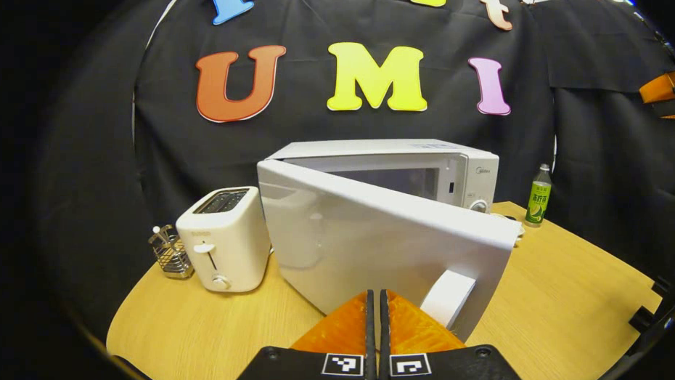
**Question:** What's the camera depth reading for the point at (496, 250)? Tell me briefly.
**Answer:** I'd say 9.6cm.

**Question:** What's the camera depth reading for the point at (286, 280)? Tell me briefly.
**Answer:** I'd say 39.9cm.

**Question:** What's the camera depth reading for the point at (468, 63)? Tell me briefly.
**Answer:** I'd say 68.2cm.

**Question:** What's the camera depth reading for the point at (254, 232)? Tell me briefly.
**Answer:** I'd say 40.7cm.

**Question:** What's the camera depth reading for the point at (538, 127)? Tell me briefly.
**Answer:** I'd say 70.8cm.

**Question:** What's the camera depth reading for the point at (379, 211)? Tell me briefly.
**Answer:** I'd say 14.9cm.

